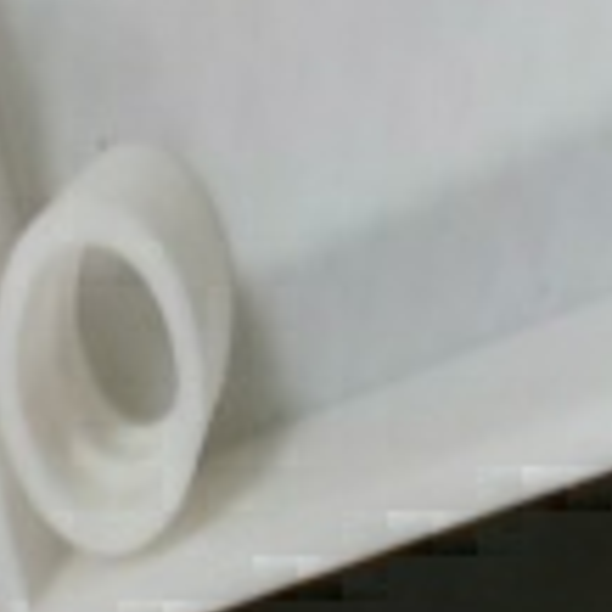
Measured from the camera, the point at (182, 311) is 13 cm away.
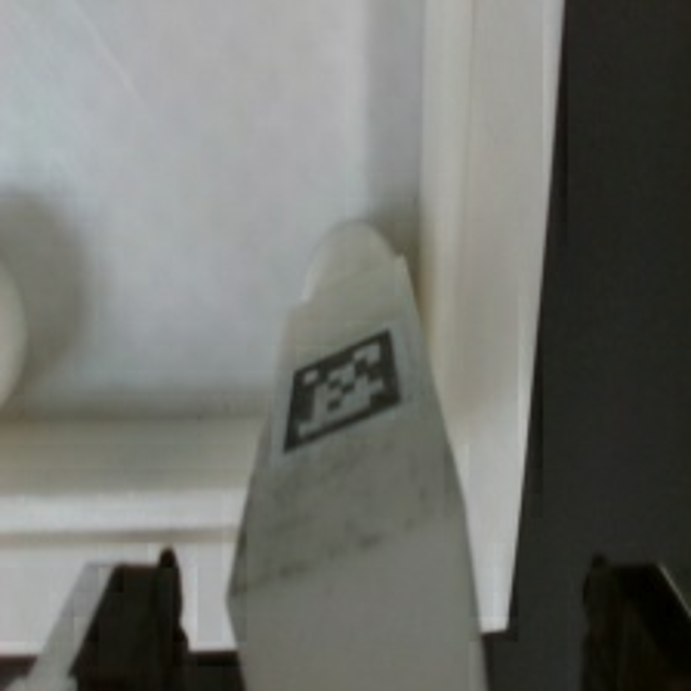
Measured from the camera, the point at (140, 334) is 15 cm away.
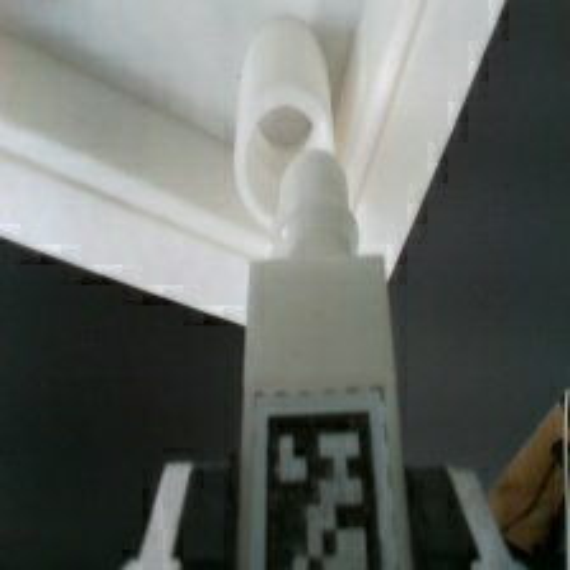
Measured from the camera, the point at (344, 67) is 14 cm away.
